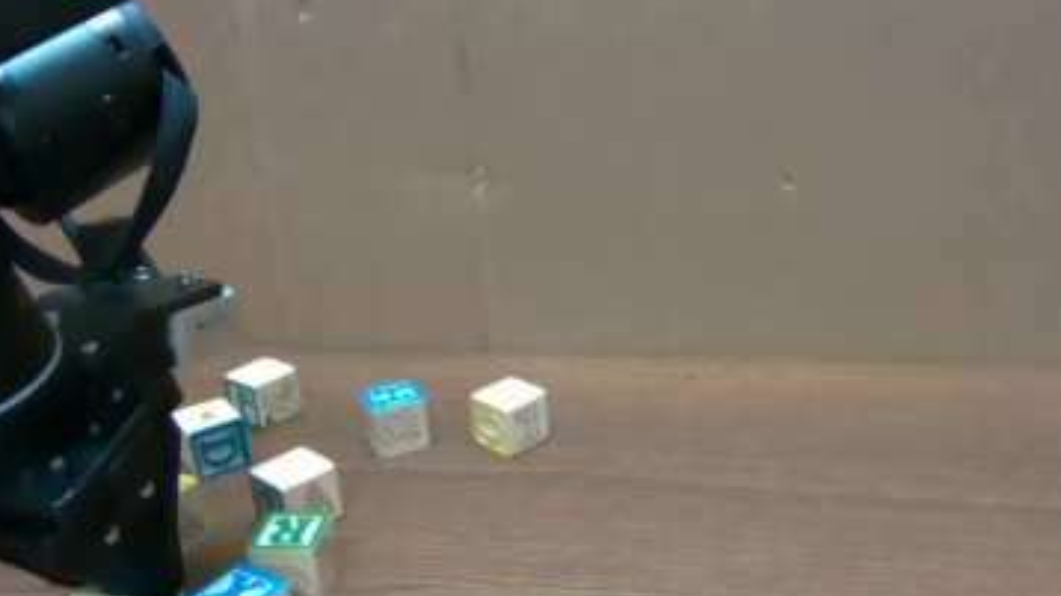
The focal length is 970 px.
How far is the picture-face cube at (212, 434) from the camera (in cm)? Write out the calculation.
Real span ≈ 4.0 cm
Opposite edges: (205, 401), (222, 474)
Span in the image = √((222 - 205)² + (474 - 401)²) = 75 px
Distance = focal length · real span / span in the image = 970 · 4.0 / 75 = 51.7 cm
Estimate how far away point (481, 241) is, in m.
0.624
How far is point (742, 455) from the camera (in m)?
0.516
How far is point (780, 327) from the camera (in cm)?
61.6
